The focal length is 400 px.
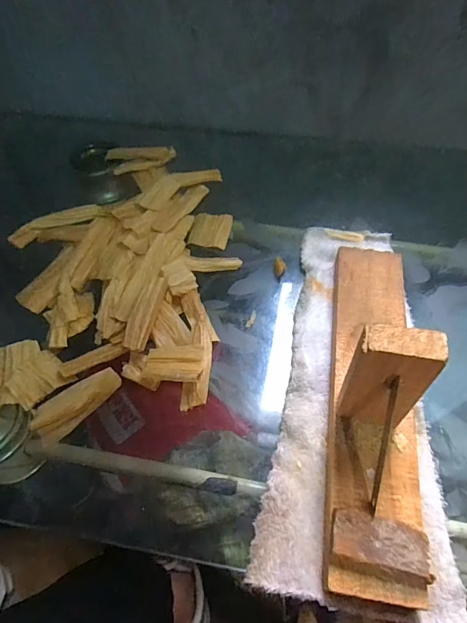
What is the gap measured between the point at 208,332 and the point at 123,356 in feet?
0.25

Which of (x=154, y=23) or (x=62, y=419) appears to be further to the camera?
(x=154, y=23)

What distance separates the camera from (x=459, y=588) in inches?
9.82

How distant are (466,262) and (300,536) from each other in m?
0.31

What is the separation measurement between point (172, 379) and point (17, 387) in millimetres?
130

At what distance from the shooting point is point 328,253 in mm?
403

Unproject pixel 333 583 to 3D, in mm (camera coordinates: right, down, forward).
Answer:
(59, 162, 238)

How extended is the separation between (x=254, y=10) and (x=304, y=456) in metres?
0.46

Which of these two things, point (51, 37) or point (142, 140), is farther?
point (142, 140)

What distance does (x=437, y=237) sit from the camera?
1.983ft

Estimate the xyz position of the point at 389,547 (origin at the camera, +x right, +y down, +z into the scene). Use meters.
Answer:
(0.093, 0.141, 0.239)

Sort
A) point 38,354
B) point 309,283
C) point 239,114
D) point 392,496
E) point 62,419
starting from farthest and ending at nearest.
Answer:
point 239,114
point 309,283
point 38,354
point 62,419
point 392,496

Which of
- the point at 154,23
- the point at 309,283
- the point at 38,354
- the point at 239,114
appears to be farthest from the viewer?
the point at 239,114

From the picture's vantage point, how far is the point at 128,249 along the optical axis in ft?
1.32

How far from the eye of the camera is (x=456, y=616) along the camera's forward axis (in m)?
0.24

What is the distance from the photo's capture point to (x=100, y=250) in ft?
1.34

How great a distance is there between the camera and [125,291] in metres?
0.37

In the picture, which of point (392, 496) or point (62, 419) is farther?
point (62, 419)

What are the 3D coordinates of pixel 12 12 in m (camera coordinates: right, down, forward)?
(-0.270, -0.366, 0.489)

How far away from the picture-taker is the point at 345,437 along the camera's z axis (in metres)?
0.29

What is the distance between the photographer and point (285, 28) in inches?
17.43

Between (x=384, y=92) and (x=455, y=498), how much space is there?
56.3 cm

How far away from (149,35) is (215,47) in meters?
0.08
